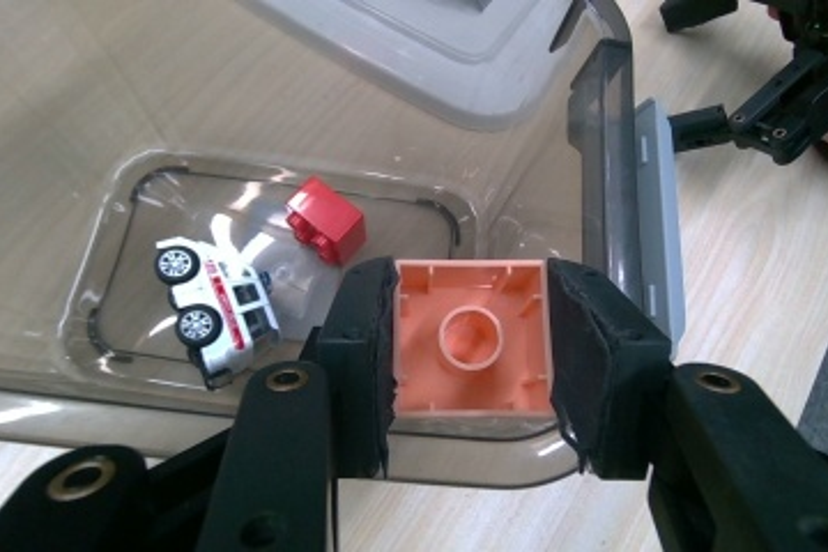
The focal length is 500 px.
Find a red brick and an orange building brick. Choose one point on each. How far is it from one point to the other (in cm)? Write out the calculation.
Red brick: at (325, 217), depth: about 22.9 cm
Orange building brick: at (472, 341), depth: about 11.1 cm
Difference across the image: about 7.0 cm
Depth difference = 22.9 - 11.1 = 11.8 cm
Total distance = sqrt(difference across the image^2 + depth difference^2) = sqrt(7.0^2 + 11.8^2) = 13.7 cm
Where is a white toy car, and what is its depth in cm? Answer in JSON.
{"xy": [215, 297], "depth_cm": 20.2}
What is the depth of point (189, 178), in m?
0.266
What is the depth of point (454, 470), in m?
0.110
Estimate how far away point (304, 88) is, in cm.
29.0
